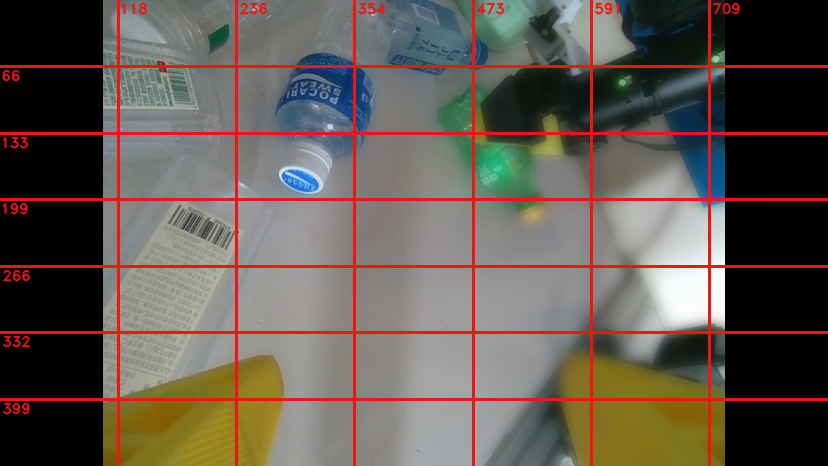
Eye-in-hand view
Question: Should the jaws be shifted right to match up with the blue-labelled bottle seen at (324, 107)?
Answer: No

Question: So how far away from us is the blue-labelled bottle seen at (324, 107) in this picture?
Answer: 244 mm

